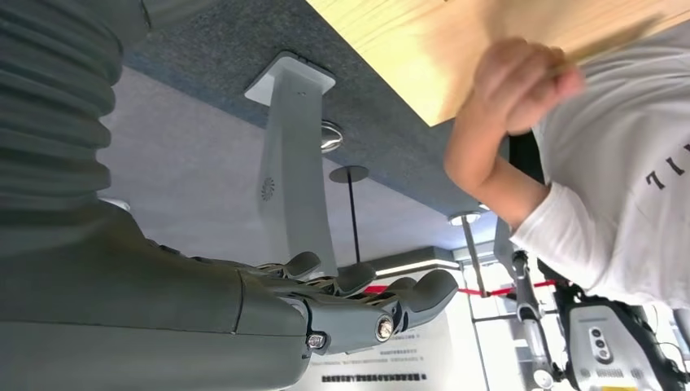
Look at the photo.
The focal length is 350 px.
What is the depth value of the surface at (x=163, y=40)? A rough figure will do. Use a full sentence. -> In this image, the depth of the surface at (x=163, y=40) is roughly 134 cm.
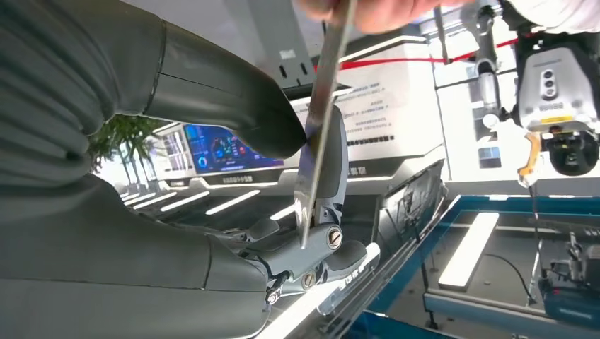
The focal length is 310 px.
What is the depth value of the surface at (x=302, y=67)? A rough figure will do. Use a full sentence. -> In this image, the depth of the surface at (x=302, y=67) is roughly 128 cm.
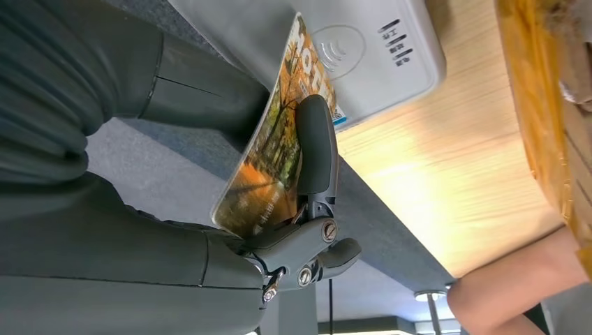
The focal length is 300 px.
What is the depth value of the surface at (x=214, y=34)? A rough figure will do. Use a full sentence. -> In this image, the depth of the surface at (x=214, y=34) is roughly 13 cm.
